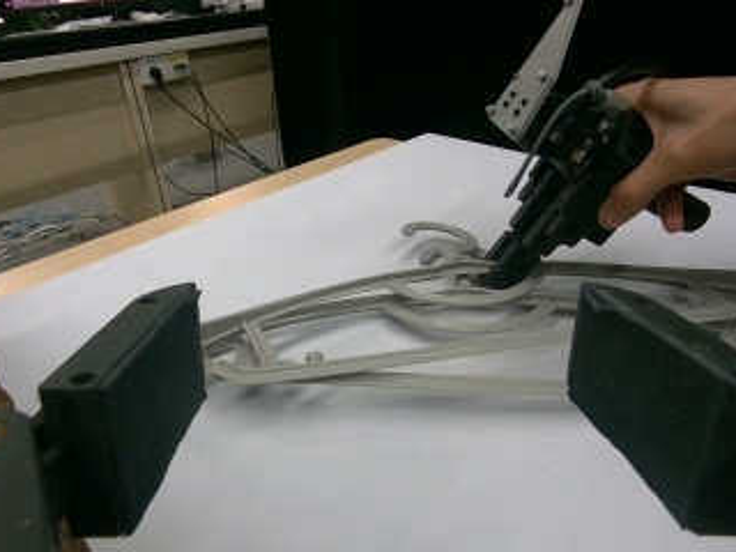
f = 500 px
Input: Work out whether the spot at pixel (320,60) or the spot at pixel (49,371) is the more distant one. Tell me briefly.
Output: The more distant is the spot at pixel (320,60).
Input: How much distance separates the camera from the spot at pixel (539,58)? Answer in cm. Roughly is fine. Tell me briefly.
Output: It's 31cm away.
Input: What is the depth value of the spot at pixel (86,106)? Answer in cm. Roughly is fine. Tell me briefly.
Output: Depth: 141cm.
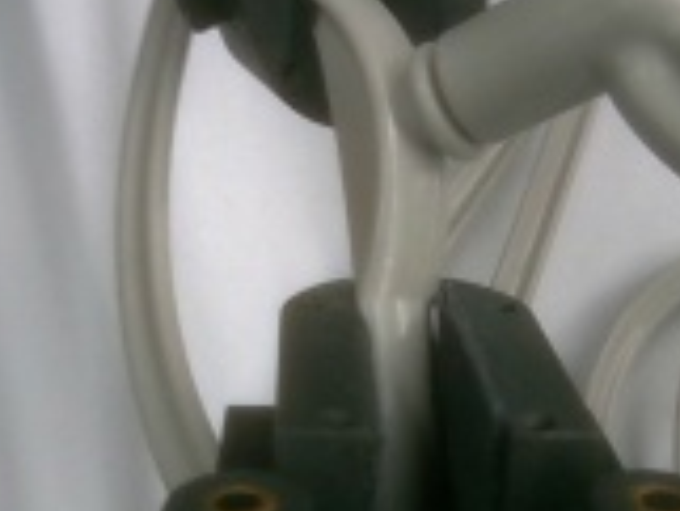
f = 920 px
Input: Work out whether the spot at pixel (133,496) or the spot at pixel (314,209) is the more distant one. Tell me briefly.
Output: The more distant is the spot at pixel (314,209).
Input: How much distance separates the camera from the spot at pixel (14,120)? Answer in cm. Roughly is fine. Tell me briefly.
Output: It's 24cm away.
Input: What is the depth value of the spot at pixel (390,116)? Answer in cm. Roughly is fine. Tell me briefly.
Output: Depth: 8cm.
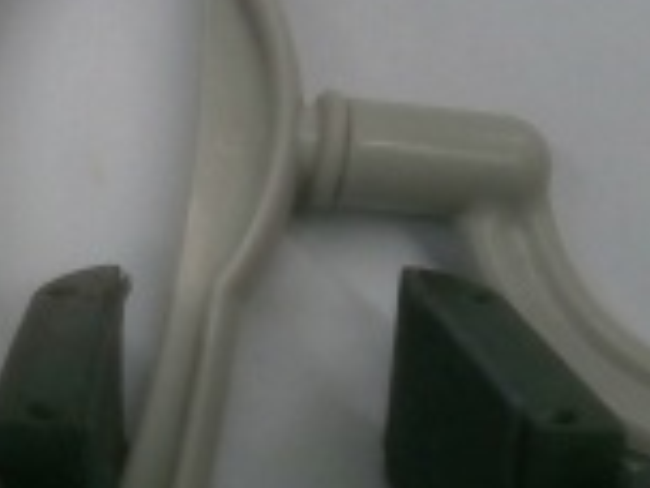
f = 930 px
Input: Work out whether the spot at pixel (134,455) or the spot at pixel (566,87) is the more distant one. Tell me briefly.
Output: The more distant is the spot at pixel (566,87).
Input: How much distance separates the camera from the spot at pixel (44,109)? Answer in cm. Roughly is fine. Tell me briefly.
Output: It's 12cm away.
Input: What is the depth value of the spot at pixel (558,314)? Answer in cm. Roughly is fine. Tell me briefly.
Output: Depth: 10cm.
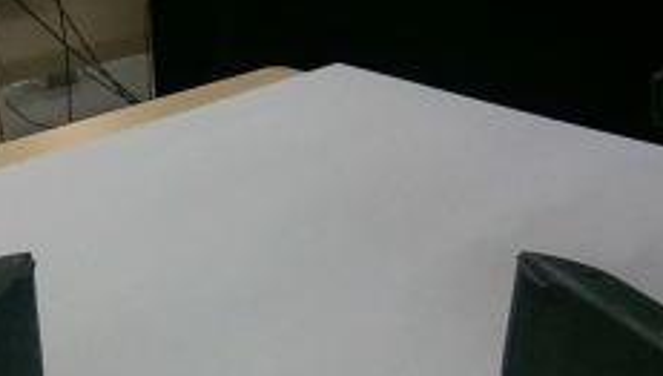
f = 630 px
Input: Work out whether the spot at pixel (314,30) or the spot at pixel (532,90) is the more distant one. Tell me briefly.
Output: The more distant is the spot at pixel (314,30).
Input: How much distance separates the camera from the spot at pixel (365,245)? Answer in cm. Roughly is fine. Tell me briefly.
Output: It's 40cm away.
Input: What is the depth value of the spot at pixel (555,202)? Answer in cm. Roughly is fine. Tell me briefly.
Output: Depth: 47cm.
